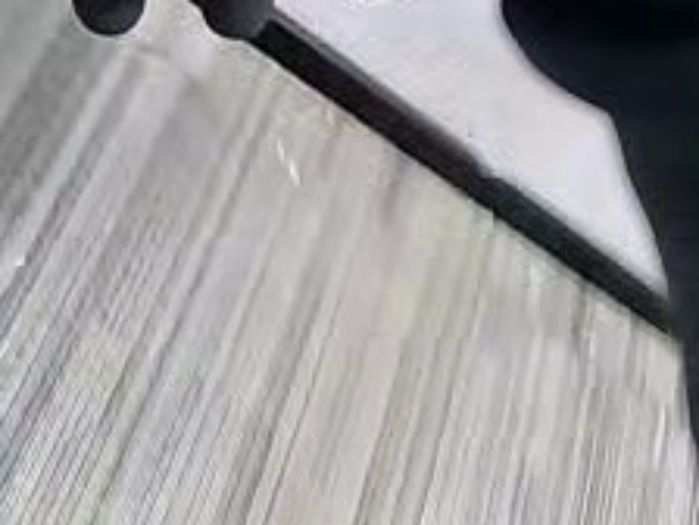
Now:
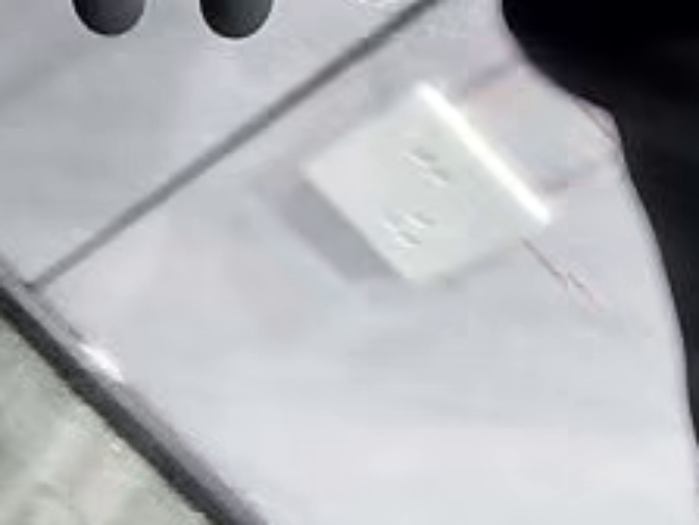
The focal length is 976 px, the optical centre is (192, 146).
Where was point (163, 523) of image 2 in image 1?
[260, 76]
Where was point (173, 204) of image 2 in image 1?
out of view
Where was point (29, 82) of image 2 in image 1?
out of view
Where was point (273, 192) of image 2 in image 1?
out of view
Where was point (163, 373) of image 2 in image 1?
out of view
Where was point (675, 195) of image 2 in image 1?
on the gripper
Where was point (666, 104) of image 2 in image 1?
on the gripper
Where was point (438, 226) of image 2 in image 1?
out of view
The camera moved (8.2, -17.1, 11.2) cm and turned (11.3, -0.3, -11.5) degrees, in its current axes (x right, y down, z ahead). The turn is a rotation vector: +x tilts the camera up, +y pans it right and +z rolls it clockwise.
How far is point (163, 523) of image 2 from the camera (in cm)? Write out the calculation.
Match in image 1: (260, 76)
Lens distortion: small
With the camera's turn undone = (260, 76) rotated by (-11.3, 0.3, 11.5) degrees = (259, 284)
Disparity in y = 284 - 523 = -239 px
Pixels from centre = 284 - 146 = 138 px
Depth = (focal length * move down - pixels from centre * move ahead) / disparity = (976 * (-17.1) - 138 * 11.2) / (-239) = (-16689.6 - 1545.6) / (-239) = -18235.2 / (-239) = 76.3 cm
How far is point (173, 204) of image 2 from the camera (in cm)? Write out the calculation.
Match in image 1: out of view, so can't triangulate
Estimated depth ≈ 58.6 cm
